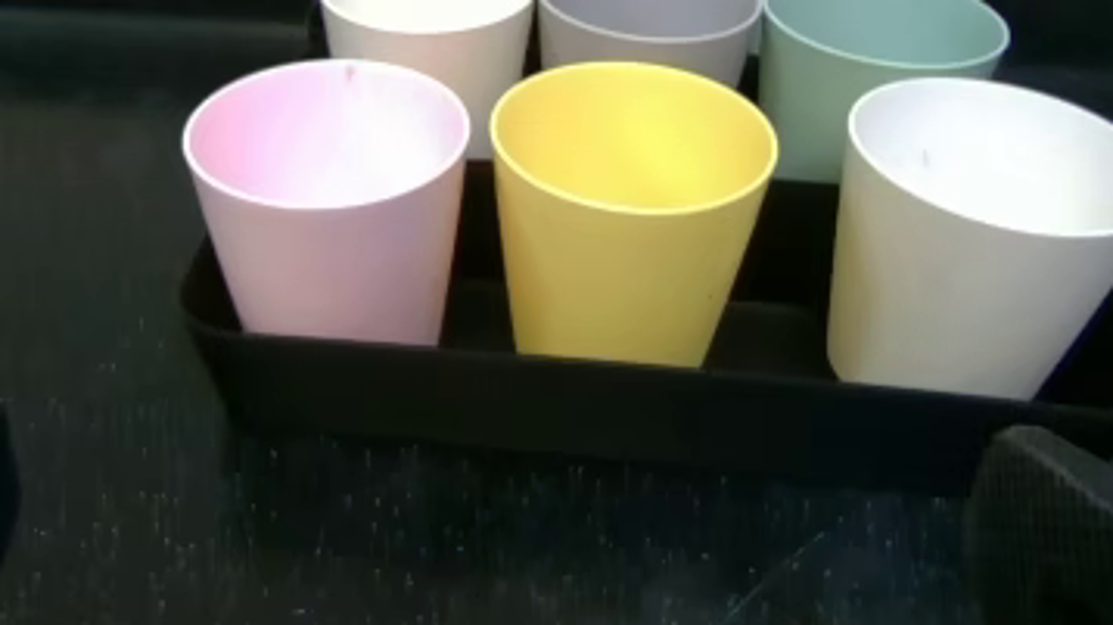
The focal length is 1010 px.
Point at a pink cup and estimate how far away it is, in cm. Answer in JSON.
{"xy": [321, 144], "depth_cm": 33.3}
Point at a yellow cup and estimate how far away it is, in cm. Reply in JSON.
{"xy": [632, 144], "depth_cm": 33.7}
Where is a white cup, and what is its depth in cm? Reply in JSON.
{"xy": [1005, 194], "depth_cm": 32.2}
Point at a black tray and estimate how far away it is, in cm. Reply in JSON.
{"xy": [757, 415], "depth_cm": 28.4}
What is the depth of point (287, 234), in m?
0.271
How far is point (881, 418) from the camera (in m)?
0.278
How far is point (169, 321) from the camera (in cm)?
36.3
